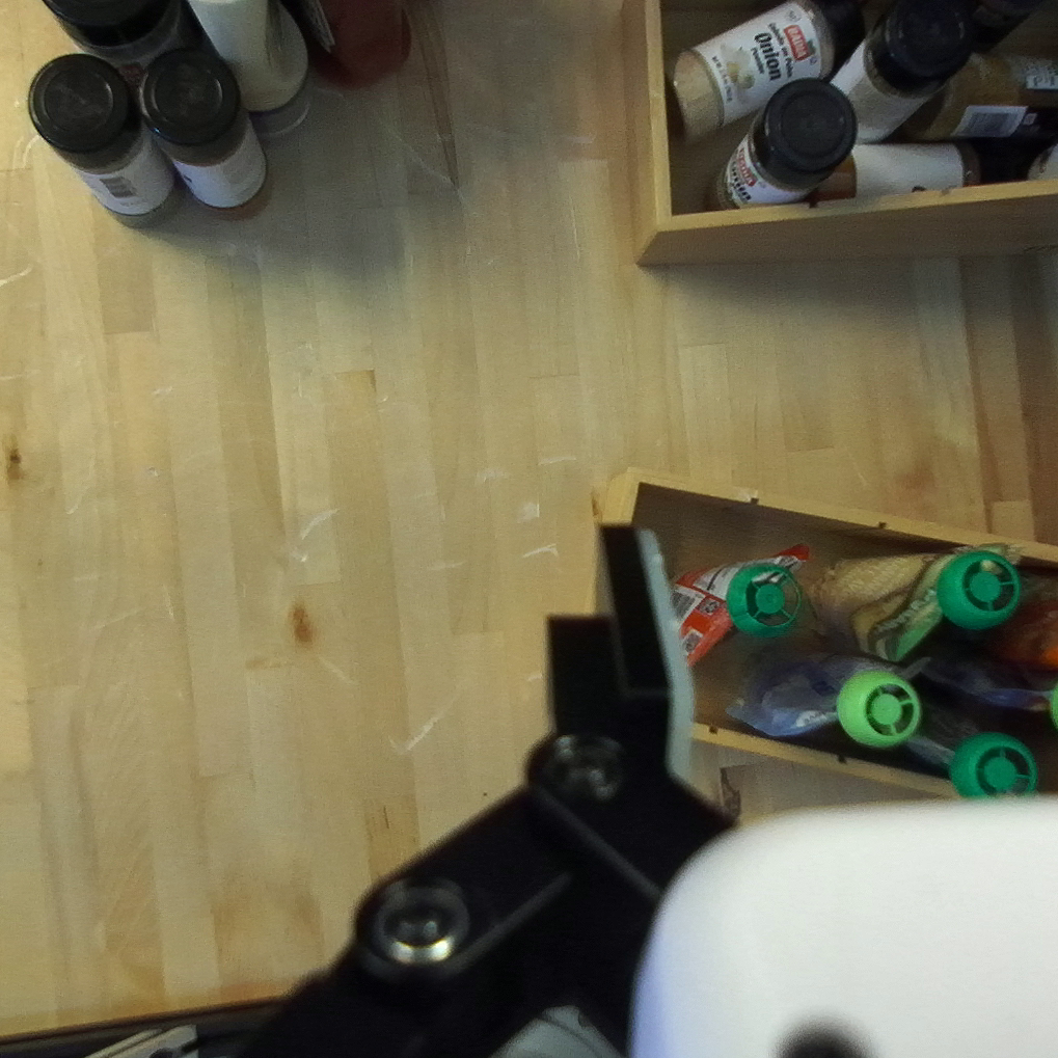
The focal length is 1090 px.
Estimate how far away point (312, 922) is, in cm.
58.7
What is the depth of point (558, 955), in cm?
11.2
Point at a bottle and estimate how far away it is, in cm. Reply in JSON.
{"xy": [79, 107], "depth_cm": 47.9}
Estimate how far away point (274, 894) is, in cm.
58.6
